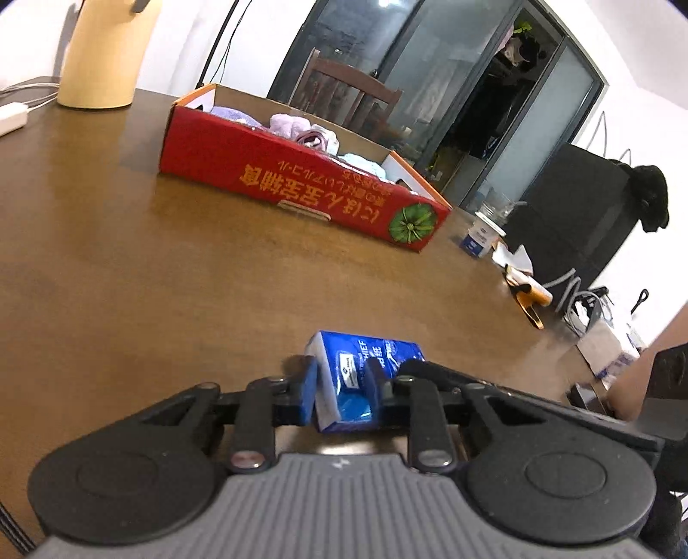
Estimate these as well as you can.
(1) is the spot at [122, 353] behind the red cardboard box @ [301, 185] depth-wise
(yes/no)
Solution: no
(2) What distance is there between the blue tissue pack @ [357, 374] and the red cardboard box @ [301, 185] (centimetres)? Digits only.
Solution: 22.0
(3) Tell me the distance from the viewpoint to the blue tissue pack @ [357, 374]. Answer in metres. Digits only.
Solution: 0.149
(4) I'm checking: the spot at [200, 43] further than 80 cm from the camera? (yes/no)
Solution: yes
